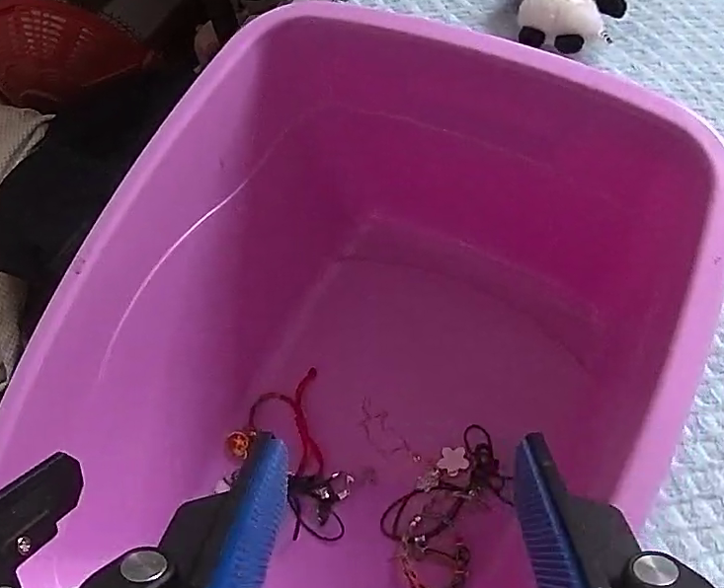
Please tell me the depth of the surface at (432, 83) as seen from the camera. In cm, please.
That's 28.4 centimeters.
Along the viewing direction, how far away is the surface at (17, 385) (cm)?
I'd say 24.9 centimeters.
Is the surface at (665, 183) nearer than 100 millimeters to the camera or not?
No.
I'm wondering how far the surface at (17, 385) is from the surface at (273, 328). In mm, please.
Roughly 194 millimeters in a straight line.
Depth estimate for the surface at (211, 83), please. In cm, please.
It's roughly 28.3 centimeters from the lens.
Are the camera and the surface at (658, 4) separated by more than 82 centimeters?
No.
